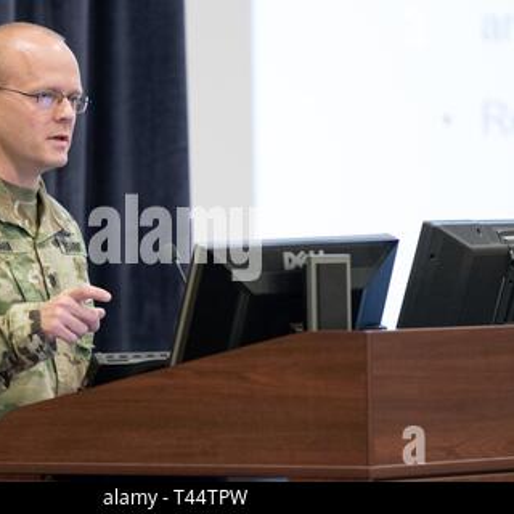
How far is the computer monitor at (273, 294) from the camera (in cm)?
444.5
